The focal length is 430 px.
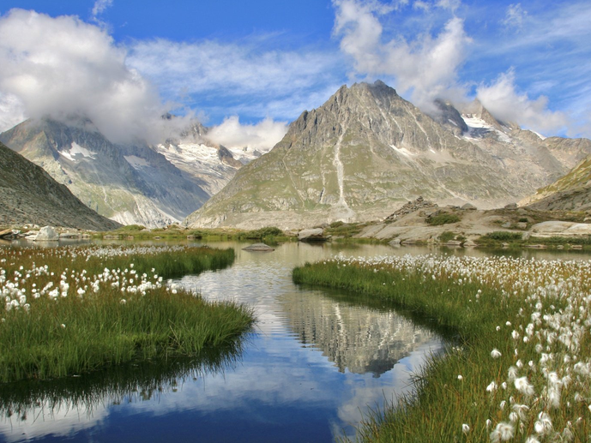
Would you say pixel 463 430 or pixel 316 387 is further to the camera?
pixel 316 387

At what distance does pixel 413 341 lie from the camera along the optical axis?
15.9m

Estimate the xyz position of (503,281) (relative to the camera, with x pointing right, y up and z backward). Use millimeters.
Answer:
(10002, -2888, -20134)

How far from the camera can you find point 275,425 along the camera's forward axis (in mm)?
9180

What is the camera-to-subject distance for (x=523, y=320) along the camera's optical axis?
13360 millimetres

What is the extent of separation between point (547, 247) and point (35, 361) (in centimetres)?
7224

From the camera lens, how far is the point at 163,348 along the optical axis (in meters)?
14.0

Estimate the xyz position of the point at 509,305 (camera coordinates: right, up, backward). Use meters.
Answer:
(8.21, -3.23, -16.11)

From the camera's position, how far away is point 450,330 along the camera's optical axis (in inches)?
688

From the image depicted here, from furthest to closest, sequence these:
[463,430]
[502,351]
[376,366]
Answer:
1. [376,366]
2. [502,351]
3. [463,430]

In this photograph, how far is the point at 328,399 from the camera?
1048 centimetres

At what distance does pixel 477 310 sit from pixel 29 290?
1769 centimetres

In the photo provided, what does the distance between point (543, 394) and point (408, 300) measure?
1696cm

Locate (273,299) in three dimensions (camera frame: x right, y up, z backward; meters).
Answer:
(-1.30, -4.61, -25.27)

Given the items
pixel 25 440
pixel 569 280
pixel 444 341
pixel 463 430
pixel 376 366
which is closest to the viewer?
pixel 463 430

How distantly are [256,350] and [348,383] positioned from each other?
172 inches

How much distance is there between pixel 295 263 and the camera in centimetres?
4623

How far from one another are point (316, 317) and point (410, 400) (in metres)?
10.5

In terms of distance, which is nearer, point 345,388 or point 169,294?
point 345,388

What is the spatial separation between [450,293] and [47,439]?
17.7m

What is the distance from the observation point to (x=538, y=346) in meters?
8.39

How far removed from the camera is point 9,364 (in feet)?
37.5
